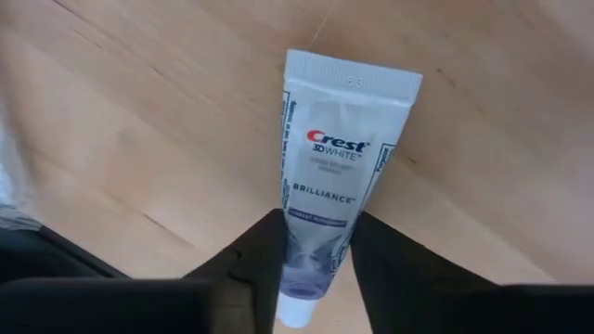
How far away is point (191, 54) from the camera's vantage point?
0.094 metres

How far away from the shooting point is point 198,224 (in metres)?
0.133

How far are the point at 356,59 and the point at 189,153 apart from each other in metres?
0.069

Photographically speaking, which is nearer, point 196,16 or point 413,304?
point 413,304

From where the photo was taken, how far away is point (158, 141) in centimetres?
11.4

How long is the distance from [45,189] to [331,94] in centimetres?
14.9

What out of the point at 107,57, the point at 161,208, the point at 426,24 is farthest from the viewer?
the point at 161,208

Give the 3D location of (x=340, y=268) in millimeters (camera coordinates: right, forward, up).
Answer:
(19, 127, -42)

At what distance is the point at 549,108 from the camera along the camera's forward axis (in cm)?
7.9

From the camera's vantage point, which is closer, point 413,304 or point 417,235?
point 413,304

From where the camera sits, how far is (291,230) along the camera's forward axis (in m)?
0.100

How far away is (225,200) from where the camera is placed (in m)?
0.122

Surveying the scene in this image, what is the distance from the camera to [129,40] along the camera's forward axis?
9.6 centimetres

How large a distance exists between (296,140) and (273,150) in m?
0.018

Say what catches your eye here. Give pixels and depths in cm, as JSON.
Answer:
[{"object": "small white toothpaste tube", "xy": [339, 159], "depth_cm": 8.9}]

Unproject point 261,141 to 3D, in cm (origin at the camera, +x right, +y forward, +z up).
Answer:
(-1.1, 10.4, 0.9)

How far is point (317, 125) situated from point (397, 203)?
42 mm

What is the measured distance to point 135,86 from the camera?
10.4 centimetres
